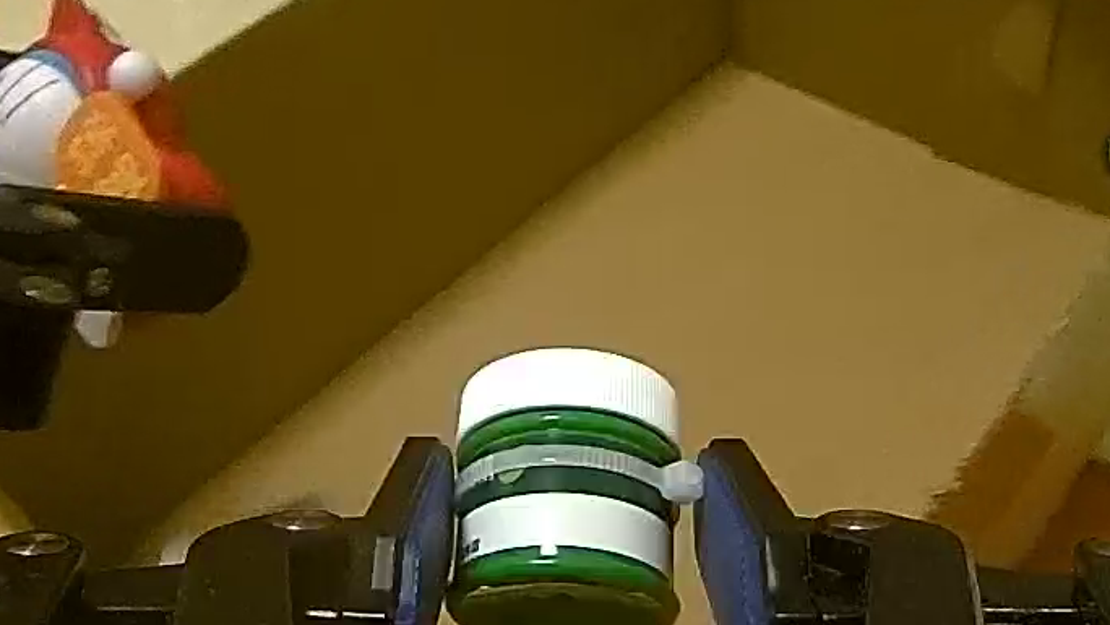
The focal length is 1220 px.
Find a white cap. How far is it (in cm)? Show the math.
Pixel: (568, 385)
Endpoints: (462, 390), (675, 396)
Apparent span = √((675 - 462)² + (396 - 390)²) = 213 px
Real span ≈ 2.6 cm
Depth = focal length · real span / apparent span = 1220 · 2.6 / 213 = 14.9 cm
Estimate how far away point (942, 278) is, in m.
0.390
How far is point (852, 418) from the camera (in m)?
0.353
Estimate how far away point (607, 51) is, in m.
0.433
